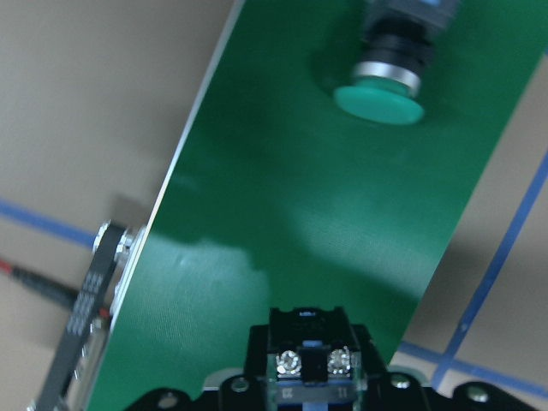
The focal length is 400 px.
Prompt: Please report the distance between the lens and pixel x=163, y=95. Round it. Answer in a sentence.
Response: The depth is 25 centimetres.

Prompt: What's the spatial distance between pixel x=79, y=59 and pixel x=442, y=52? Round it. Tell me briefly.
Response: Looks like 21 centimetres.

Prompt: What is the Euclidean distance between pixel x=460, y=146 and pixel x=163, y=95? Round it. Tell me briefly.
Response: Looks like 18 centimetres.

